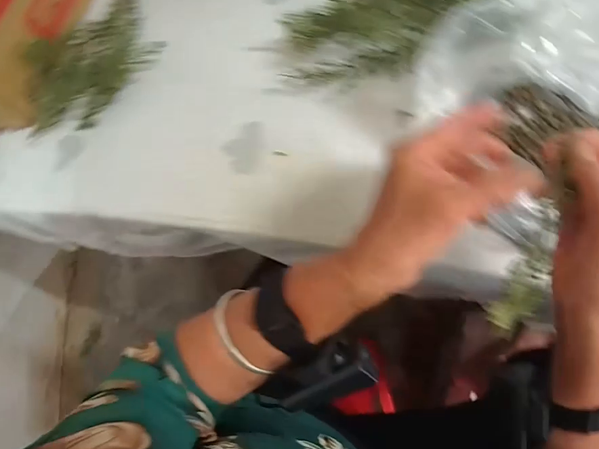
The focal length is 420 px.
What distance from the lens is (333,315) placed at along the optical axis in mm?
266

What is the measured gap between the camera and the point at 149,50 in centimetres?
40.1

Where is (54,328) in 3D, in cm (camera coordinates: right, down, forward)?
(-81.8, 30.1, 117.5)

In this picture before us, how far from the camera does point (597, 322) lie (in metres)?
0.202

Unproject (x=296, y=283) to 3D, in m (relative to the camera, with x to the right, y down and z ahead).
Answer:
(-0.002, 0.037, 0.262)

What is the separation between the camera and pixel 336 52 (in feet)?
1.257

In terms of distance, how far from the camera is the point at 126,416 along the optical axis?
226mm

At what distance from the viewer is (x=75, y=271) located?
1.233 meters

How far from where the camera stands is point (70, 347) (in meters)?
1.197

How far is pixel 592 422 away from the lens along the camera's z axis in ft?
0.695

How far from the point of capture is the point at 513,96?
34.3 cm
